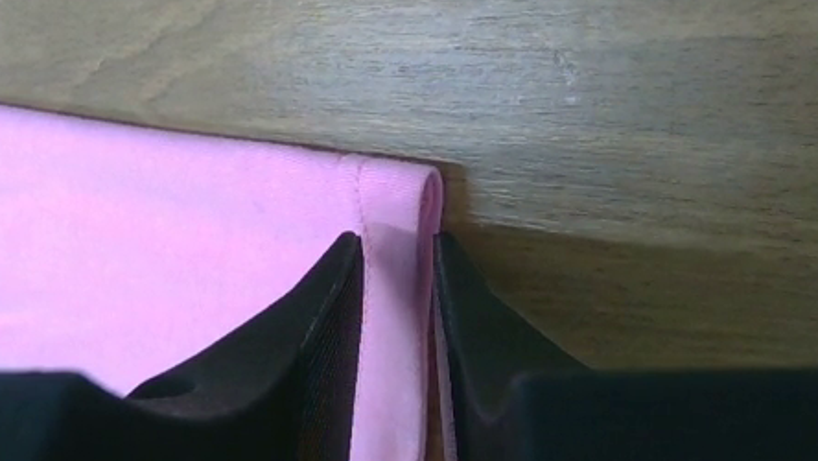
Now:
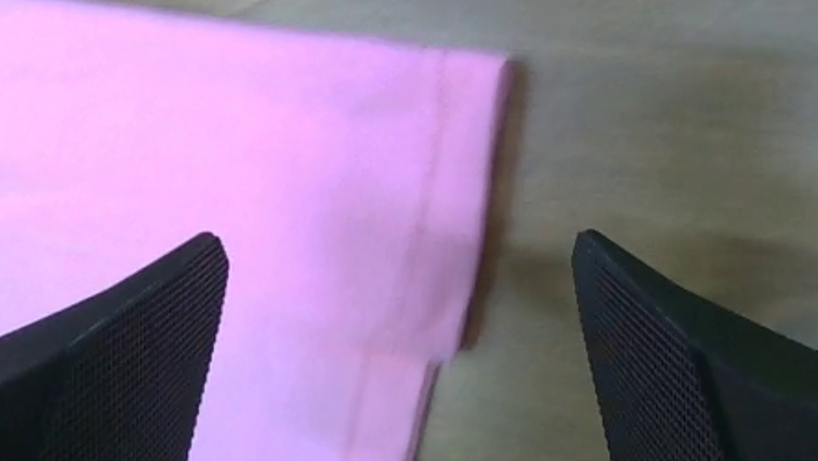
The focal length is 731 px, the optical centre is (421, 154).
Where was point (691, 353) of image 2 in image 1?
on the gripper
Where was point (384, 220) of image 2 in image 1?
hidden
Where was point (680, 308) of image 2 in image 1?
on the gripper
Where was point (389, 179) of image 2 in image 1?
hidden
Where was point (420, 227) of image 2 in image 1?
hidden
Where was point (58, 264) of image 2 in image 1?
hidden
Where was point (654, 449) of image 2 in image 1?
on the gripper
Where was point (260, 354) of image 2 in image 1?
out of view
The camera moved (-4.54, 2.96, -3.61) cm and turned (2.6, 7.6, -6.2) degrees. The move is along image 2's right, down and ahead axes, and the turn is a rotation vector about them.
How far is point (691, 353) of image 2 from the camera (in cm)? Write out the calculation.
Match in image 1: it moves with the camera, so can't triangulate
Depth: about 8.6 cm
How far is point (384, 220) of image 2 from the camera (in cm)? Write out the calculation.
Match in image 1: hidden, so can't triangulate
Depth: about 20.3 cm
